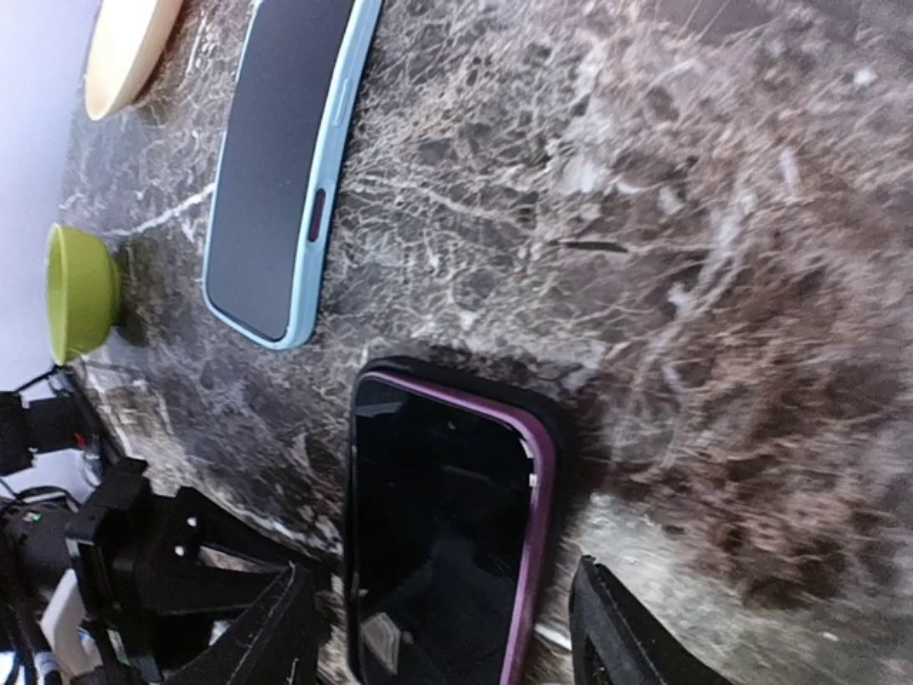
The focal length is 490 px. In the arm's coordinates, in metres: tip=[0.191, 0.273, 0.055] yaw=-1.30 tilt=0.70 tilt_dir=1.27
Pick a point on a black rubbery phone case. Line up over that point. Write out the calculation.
Black rubbery phone case: pixel (407, 367)
Going straight down, the gripper lands at: (512, 537)
Offset right in the picture ≈ -0.041 m
Offset up in the picture ≈ 0.040 m
Picture right, in the arm's axes = (cos(yaw), sin(yaw)) = (cos(-1.30), sin(-1.30)) = (0.267, -0.964)
Picture up, in the arm's axes = (-sin(yaw), cos(yaw)) = (0.964, 0.267)
Move = offset right * picture right + offset up * picture up = -0.041 * (0.267, -0.964) + 0.040 * (0.964, 0.267) = (0.028, 0.050) m
Goal = tip + move = (0.191, 0.273) + (0.028, 0.050) = (0.219, 0.323) m
Distance to move = sqrt(0.028^2 + 0.050^2) = 0.057 m
Already lined up (within 0.02 m)? 0.057 >= 0.02, so no
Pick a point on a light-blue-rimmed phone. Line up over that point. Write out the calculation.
Light-blue-rimmed phone: pixel (305, 49)
Going straight down, the gripper lands at: (512, 537)
Offset right in the picture ≈ -0.086 m
Offset up in the picture ≈ 0.157 m
Picture right, in the arm's axes = (cos(yaw), sin(yaw)) = (cos(-1.30), sin(-1.30)) = (0.267, -0.964)
Picture up, in the arm's axes = (-sin(yaw), cos(yaw)) = (0.964, 0.267)
Move = offset right * picture right + offset up * picture up = -0.086 * (0.267, -0.964) + 0.157 * (0.964, 0.267) = (0.128, 0.125) m
Goal = tip + move = (0.191, 0.273) + (0.128, 0.125) = (0.319, 0.398) m
Distance to move = sqrt(0.128^2 + 0.125^2) = 0.179 m
Already lined up (within 0.02 m)? 0.179 >= 0.02, so no
